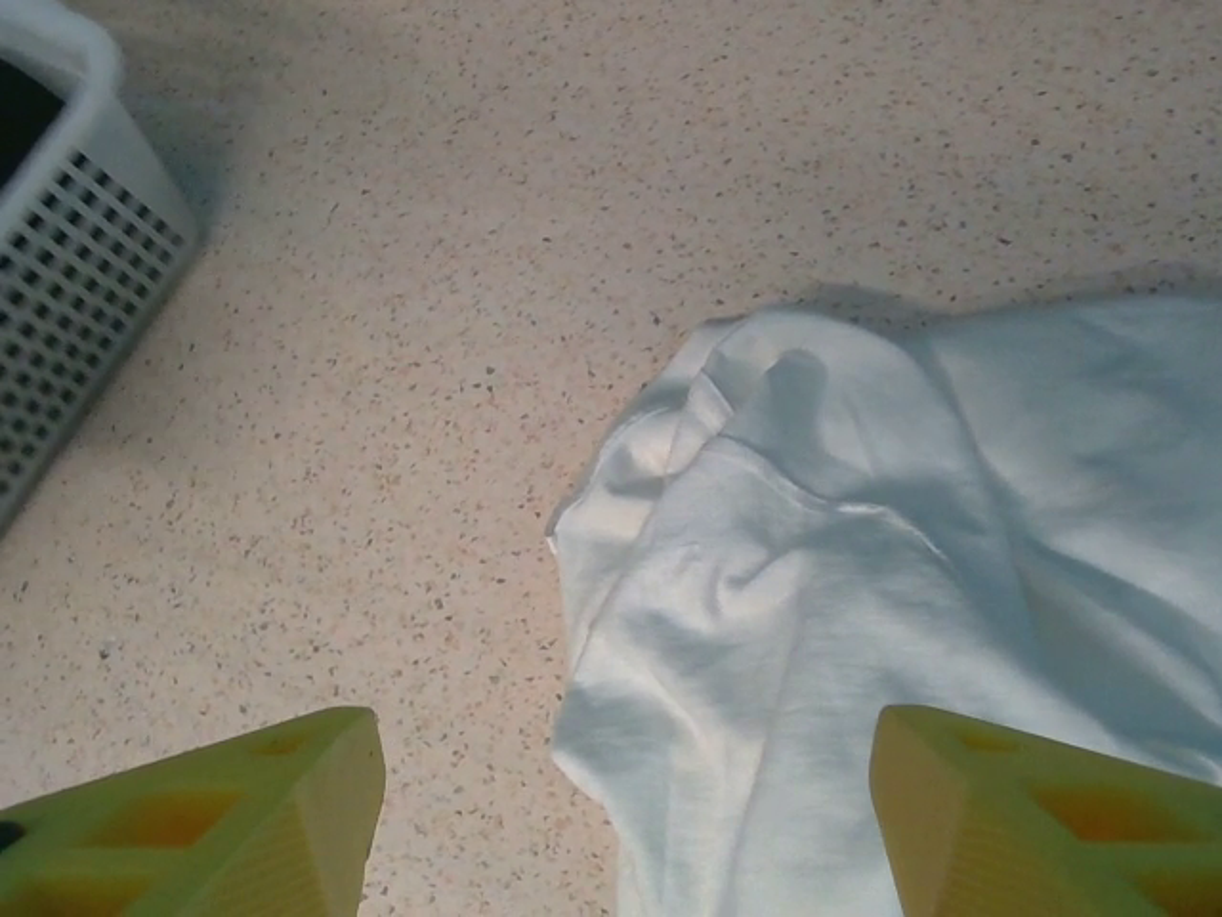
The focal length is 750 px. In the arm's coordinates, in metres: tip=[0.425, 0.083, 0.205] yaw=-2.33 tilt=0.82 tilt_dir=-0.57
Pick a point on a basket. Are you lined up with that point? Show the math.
Basket: pixel (100, 237)
Spot straight below the gripper: (720, 736)
Error right in the image ≈ -0.270 m
Error up in the image ≈ 0.216 m
Image right, in the arm's axes = (cos(yaw), sin(yaw)) = (cos(-2.33), sin(-2.33)) = (-0.688, -0.725)
Image up, in the arm's axes = (-sin(yaw), cos(yaw)) = (0.725, -0.688)
Move = error right × image right + error up × image up = -0.270 × (-0.688, -0.725) + 0.216 × (0.725, -0.688) = (0.342, 0.047) m
Target = tip + move = (0.425, 0.083) + (0.342, 0.047) = (0.767, 0.130) m
Length of the move = √(0.342² + 0.047²) = 0.345 m
Lined up (within 0.02 m)? 0.345 ≥ 0.02, so no
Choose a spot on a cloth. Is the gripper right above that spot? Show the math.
Cloth: pixel (833, 524)
Spot straight below the gripper: (720, 736)
Error right in the image ≈ 0.039 m
Error up in the image ≈ 0.062 m
Image right, in the arm's axes = (cos(yaw), sin(yaw)) = (cos(-2.33), sin(-2.33)) = (-0.688, -0.725)
Image up, in the arm's axes = (-sin(yaw), cos(yaw)) = (0.725, -0.688)
Move = error right × image right + error up × image up = 0.039 × (-0.688, -0.725) + 0.062 × (0.725, -0.688) = (0.018, -0.071) m
Target = tip + move = (0.425, 0.083) + (0.018, -0.071) = (0.443, 0.012) m
Length of the move = √(0.018² + (-0.071)²) = 0.073 m
Lined up (within 0.02 m)? 0.073 ≥ 0.02, so no
